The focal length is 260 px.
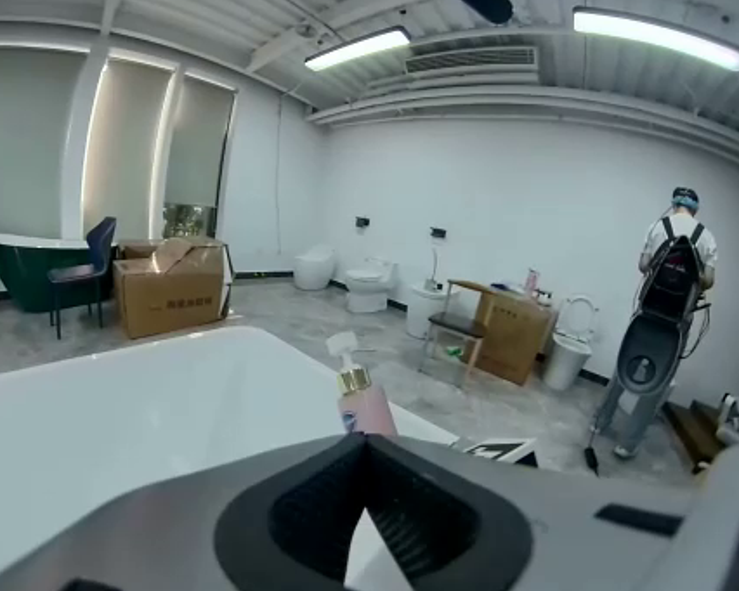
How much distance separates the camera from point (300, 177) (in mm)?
3922

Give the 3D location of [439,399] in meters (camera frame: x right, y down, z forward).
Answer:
(0.462, 0.679, 1.614)

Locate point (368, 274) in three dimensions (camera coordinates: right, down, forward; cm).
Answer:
(-1.0, -24.1, 300.8)

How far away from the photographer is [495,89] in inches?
79.94

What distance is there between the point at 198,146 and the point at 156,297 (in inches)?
93.41

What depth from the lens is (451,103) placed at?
242.9 centimetres

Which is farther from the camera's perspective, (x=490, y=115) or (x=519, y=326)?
(x=490, y=115)

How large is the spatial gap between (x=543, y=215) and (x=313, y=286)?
9.825ft

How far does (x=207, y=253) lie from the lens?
1.85 meters

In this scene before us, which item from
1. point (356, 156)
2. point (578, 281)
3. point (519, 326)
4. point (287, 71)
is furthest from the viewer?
point (356, 156)

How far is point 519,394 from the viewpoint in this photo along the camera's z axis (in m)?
1.79

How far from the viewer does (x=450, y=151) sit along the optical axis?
289.3 cm

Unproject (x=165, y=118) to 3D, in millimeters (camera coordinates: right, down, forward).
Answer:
(-2328, -2076, 2240)

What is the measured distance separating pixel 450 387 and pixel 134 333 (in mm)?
2296

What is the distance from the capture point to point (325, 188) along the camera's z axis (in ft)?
13.53

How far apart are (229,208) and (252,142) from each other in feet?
3.24

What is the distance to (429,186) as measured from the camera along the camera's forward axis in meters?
3.11

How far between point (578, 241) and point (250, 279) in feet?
13.61

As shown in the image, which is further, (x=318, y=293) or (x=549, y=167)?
(x=318, y=293)

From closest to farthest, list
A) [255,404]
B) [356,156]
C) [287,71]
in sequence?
[255,404]
[287,71]
[356,156]

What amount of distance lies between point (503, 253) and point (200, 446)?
2.98 metres

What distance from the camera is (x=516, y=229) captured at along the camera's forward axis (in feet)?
8.44
